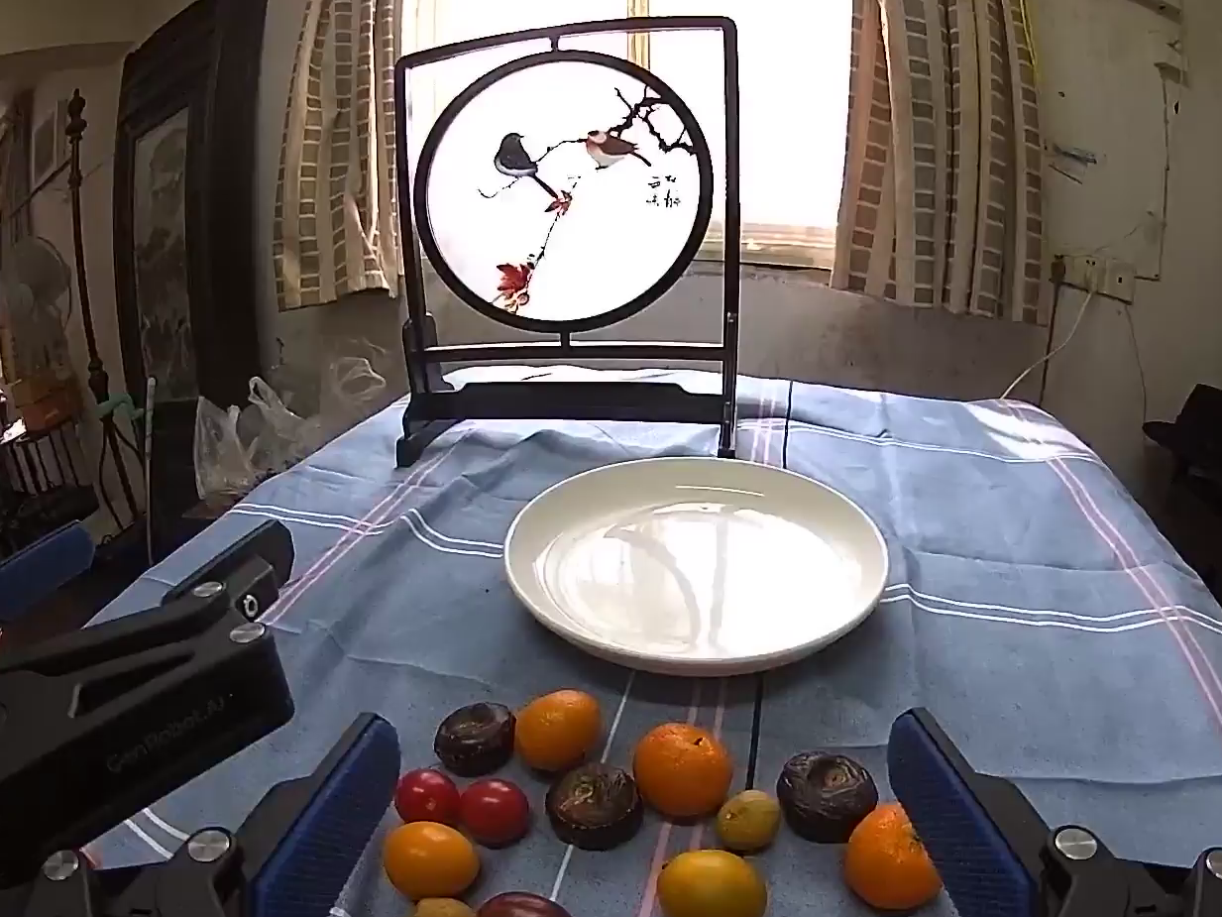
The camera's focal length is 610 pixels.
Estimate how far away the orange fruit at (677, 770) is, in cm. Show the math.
Physical span: about 4.2 cm
Edges: (632, 770), (731, 770)
Span in pixels = 731 - 632 = 99 px
Distance = focal length * physical span / span in pixels = 610 * 4.2 / 99 = 25.9 cm
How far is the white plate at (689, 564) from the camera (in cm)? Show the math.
Physical span: about 24.4 cm
Edges: (505, 566), (886, 566)
Span in pixels = 886 - 505 = 381 px
Distance = focal length * physical span / span in pixels = 610 * 24.4 / 381 = 39.1 cm
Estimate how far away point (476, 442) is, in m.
0.632
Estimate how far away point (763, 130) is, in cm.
104.0
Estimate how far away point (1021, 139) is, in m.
0.754
